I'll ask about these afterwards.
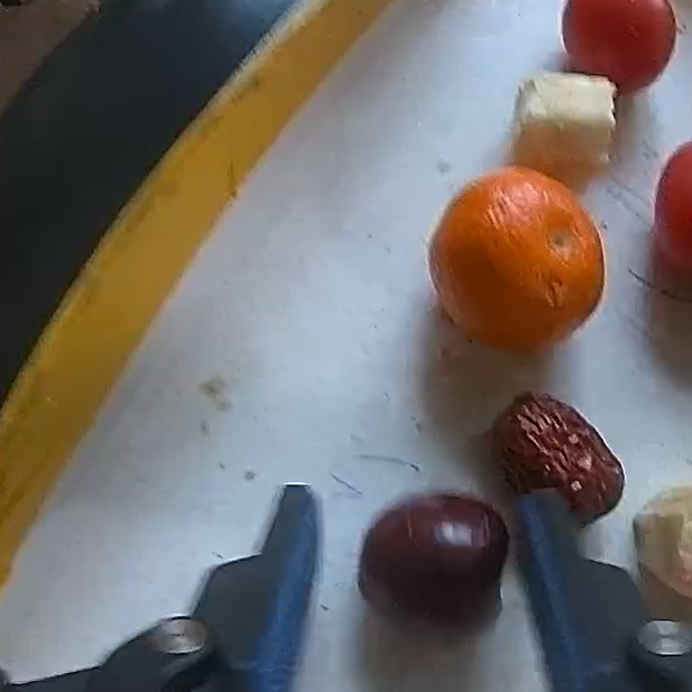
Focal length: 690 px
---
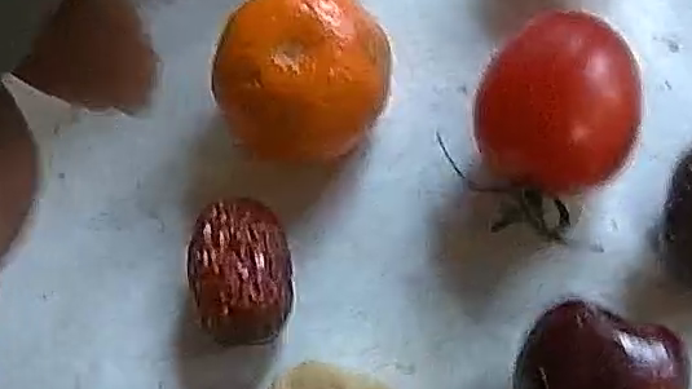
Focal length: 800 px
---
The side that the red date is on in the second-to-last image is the right.
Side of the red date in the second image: left.
